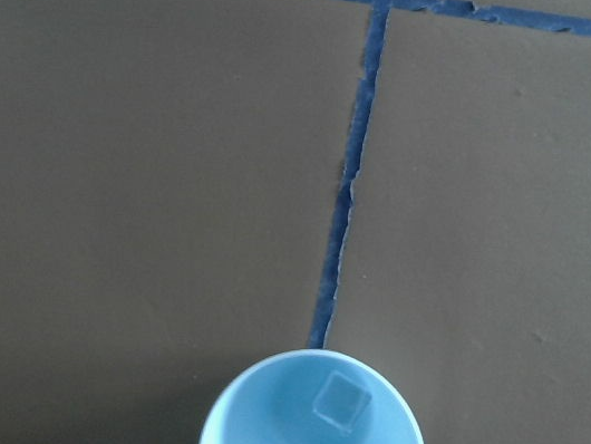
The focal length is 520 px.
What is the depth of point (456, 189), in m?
0.27
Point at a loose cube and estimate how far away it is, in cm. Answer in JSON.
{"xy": [340, 404], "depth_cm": 24.9}
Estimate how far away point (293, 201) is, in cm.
26.9
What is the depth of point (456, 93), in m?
0.27
